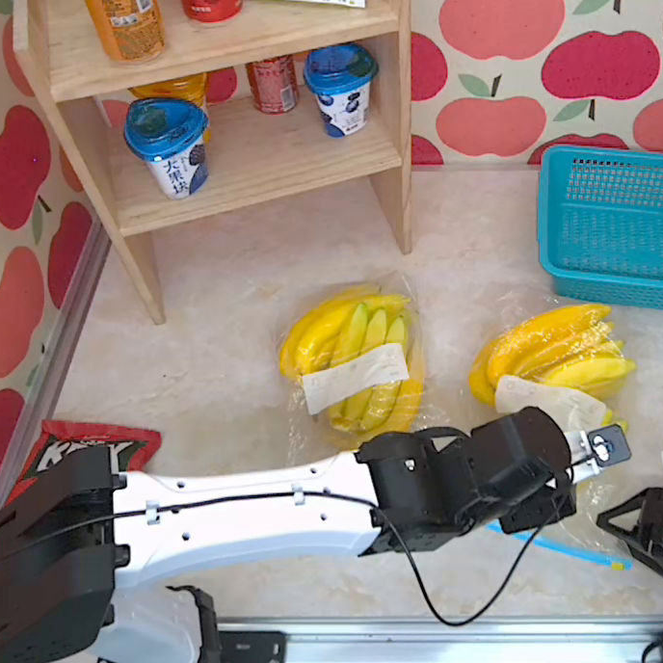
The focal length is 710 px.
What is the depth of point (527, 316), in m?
0.98
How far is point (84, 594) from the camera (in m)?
0.40
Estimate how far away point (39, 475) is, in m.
0.86
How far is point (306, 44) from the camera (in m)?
0.78
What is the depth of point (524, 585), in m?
0.81
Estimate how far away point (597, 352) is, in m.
0.90
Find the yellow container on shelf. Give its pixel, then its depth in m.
(193, 88), 0.892 m
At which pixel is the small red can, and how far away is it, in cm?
(274, 80), 95.1 cm
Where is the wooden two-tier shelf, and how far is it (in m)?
(197, 73), 0.748 m
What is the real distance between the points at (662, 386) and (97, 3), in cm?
83.1
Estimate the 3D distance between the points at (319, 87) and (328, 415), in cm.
42.0
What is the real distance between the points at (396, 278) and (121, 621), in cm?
55.8
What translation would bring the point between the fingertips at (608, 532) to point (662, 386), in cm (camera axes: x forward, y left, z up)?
15.3, -11.7, 13.6
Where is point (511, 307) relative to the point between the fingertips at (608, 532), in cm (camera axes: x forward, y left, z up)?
15.9, 9.1, 24.5
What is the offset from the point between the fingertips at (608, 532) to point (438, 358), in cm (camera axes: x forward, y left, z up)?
18.2, 19.0, 17.1
